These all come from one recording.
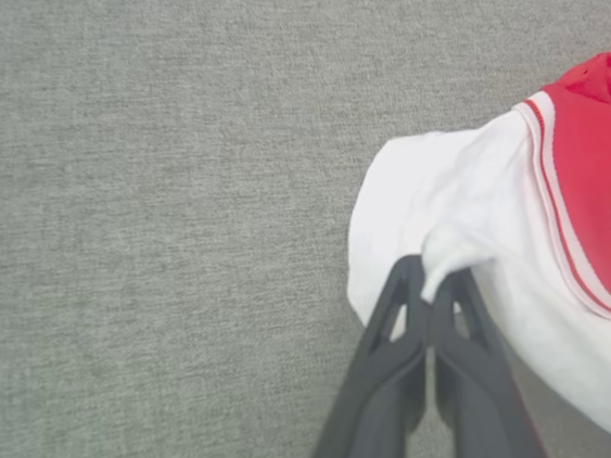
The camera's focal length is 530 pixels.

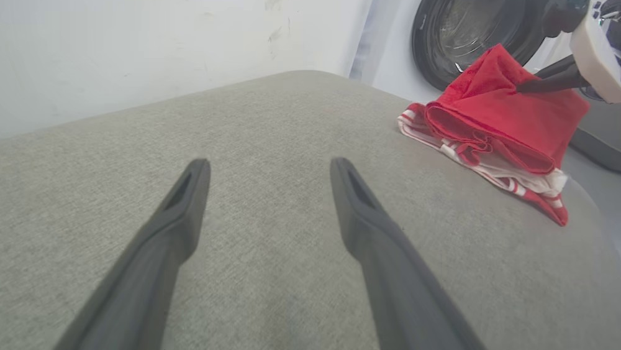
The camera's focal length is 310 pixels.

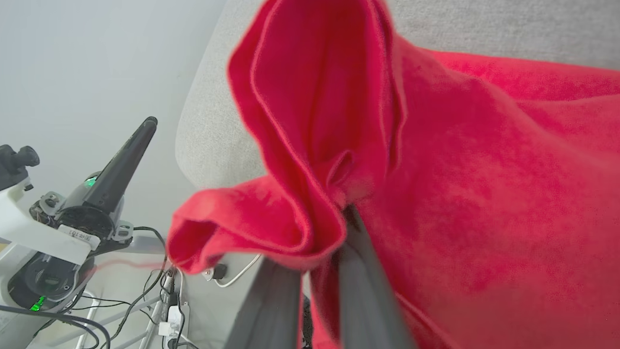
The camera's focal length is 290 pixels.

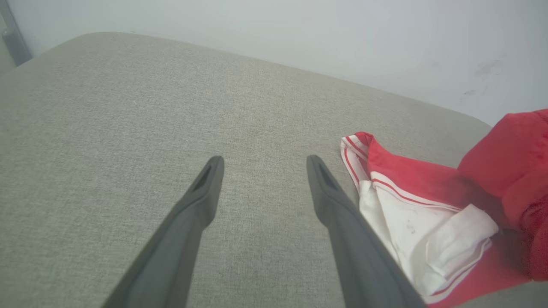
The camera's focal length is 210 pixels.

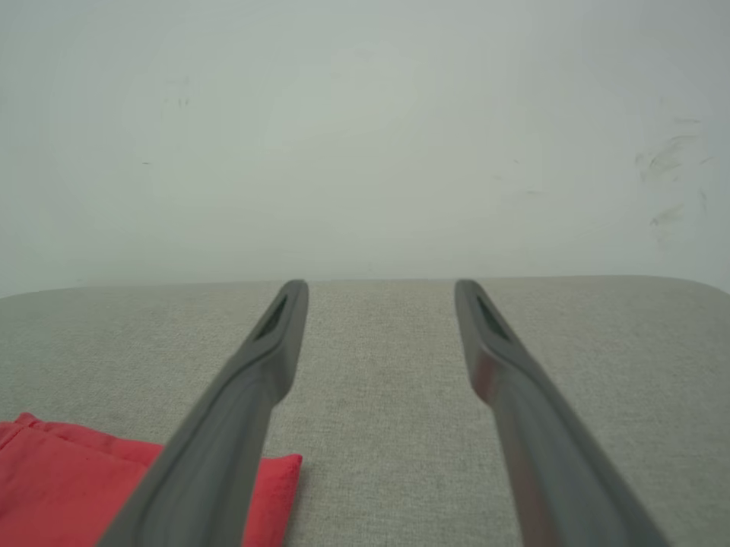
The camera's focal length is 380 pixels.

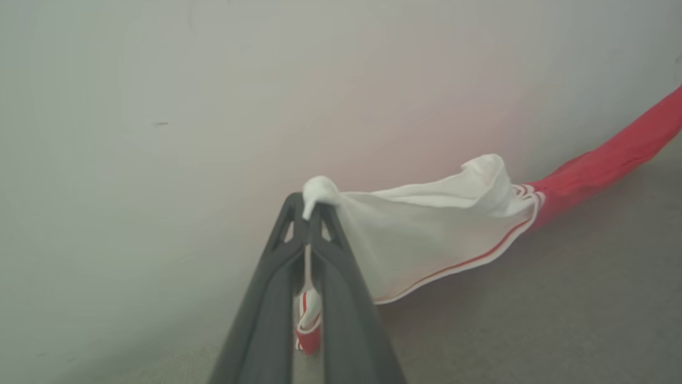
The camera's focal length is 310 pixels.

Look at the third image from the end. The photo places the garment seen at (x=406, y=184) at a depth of 25.6 cm.
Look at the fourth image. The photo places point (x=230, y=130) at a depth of 25.9 cm.
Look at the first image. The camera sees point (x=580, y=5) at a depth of 23.6 cm.
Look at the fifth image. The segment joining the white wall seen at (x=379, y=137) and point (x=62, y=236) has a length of 67.8 cm.
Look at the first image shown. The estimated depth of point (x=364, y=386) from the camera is 7.3 cm.
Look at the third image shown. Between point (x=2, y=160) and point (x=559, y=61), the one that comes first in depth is point (x=559, y=61).
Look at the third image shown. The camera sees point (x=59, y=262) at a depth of 24.7 cm.
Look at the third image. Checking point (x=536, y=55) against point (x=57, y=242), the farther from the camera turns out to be point (x=57, y=242).
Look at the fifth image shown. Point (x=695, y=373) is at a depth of 28.9 cm.
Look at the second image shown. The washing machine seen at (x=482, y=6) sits 82.9 cm from the camera.
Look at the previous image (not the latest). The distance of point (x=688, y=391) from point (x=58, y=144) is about 95.8 cm.
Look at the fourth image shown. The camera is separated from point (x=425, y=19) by 57.0 cm.
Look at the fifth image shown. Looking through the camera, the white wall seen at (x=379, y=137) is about 57.3 cm away.
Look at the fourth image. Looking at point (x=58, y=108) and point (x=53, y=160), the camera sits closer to point (x=53, y=160).
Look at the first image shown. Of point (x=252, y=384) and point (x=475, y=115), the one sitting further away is point (x=475, y=115).
